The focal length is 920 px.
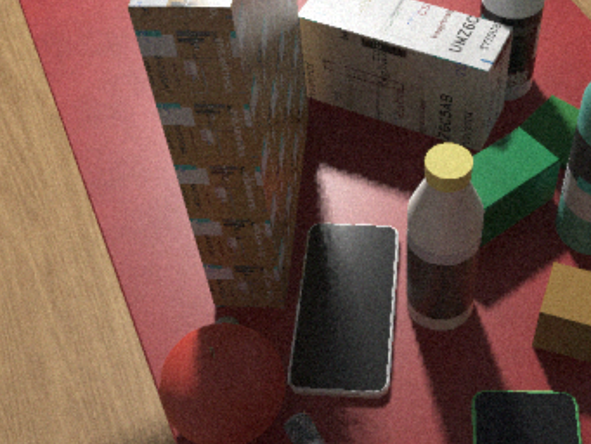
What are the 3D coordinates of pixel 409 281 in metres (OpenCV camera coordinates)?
(0.082, 0.043, 0.658)

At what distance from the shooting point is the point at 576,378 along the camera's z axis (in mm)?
645

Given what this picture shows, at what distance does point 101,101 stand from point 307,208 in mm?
234

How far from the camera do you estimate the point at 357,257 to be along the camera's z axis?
0.718 m

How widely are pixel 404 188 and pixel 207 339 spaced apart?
0.244m

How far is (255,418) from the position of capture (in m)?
0.595

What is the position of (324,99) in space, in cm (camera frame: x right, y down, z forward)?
(2.7, -11.0, 83.5)

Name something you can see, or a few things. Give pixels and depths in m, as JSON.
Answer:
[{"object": "box", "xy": [227, 47], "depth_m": 0.504}]

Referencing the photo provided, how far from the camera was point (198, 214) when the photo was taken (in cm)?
62.2

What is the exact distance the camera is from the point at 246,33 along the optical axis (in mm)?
527

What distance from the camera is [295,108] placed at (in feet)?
2.428

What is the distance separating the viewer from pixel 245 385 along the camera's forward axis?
0.588m

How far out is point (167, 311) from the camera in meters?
0.713
